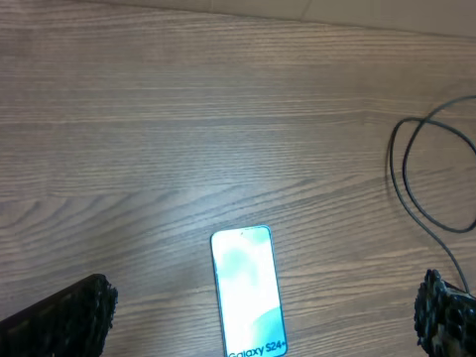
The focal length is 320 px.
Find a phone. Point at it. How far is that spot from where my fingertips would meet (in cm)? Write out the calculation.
Where the fingertips would meet: at (266, 293), depth ≈ 9.5 cm
Phone: at (252, 317), depth ≈ 38.8 cm
Forward = object depth - fingertip depth = 38.8 - 9.5 = 29.3 cm
Right of the fingertips ≈ -2.0 cm
Down from the fingertips ≈ 13.4 cm
Total distance = √(forward² + right² + down²) = √(29.3² + (-2.0)² + 13.4²) = 32.3 cm
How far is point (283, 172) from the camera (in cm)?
44.8
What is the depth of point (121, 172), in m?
0.383
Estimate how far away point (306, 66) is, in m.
0.499
